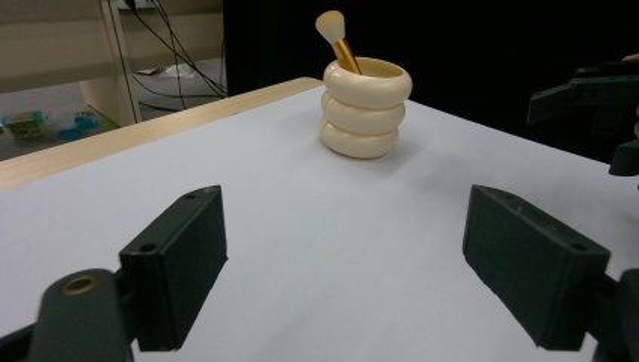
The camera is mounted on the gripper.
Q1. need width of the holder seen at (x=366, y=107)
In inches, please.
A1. 3.7 inches

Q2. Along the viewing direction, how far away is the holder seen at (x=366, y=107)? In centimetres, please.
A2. 35.9 centimetres

